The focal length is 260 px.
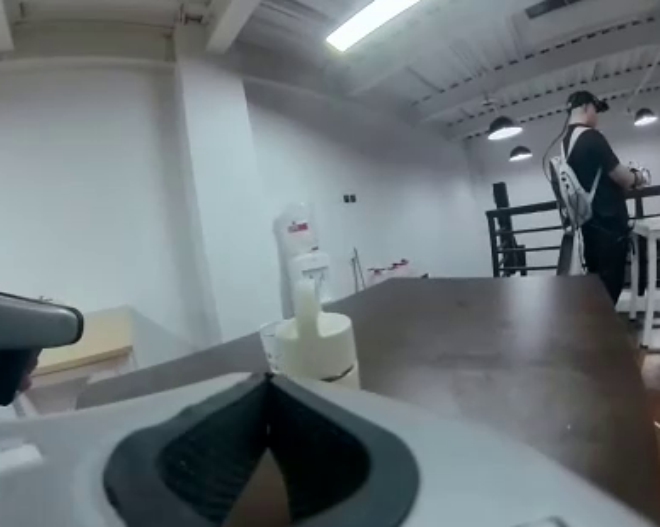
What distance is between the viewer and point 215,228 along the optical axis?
1.546 m

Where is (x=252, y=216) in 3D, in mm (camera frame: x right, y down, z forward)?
(-545, -337, 1747)

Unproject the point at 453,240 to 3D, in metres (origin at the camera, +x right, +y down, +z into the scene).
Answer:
(2.345, -0.411, 4.818)

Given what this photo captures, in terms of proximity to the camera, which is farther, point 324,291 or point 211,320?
point 324,291

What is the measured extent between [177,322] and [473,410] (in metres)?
1.794

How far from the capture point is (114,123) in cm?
120.9

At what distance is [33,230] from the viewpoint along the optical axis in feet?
2.915

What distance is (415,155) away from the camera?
157.40 inches

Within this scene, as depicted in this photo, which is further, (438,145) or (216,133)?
(438,145)

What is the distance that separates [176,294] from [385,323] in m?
1.508

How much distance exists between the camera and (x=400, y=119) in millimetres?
3764

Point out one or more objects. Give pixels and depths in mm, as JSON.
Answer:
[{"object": "cup", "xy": [312, 340], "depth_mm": 157}]

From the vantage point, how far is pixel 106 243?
4.044 feet

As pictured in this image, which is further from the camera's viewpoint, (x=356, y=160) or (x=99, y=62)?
(x=356, y=160)

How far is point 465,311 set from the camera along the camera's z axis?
2.161 feet

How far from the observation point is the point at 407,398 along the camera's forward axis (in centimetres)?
36.2

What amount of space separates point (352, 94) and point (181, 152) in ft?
7.421

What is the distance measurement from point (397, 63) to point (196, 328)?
3218 mm
